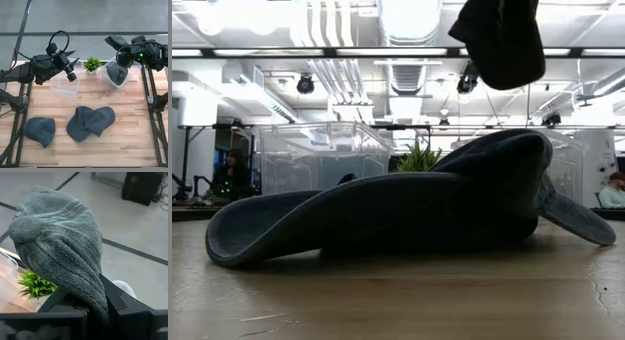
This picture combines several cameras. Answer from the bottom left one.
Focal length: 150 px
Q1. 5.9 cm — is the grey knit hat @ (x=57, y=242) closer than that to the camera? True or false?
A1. False.

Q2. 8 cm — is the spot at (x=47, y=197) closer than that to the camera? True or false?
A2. False.

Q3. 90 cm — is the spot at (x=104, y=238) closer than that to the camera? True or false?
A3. False.

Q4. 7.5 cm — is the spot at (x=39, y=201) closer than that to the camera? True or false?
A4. False.

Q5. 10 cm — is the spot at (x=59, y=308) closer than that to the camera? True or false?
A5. True.

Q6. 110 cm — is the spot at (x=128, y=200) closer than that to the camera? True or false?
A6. False.

